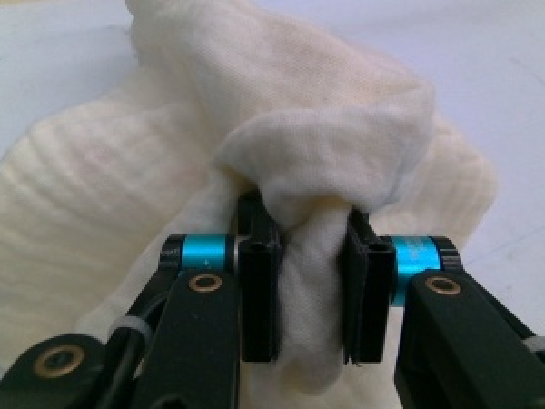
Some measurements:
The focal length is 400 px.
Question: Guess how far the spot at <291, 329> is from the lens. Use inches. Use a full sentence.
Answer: The spot at <291, 329> lies at roughly 3.4 inches from the camera.

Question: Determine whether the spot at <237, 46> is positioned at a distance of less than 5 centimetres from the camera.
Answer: no

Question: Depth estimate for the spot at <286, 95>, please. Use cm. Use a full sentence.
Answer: The distance from the camera to the spot at <286, 95> is 11.2 centimetres.

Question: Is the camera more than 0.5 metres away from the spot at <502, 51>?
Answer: no

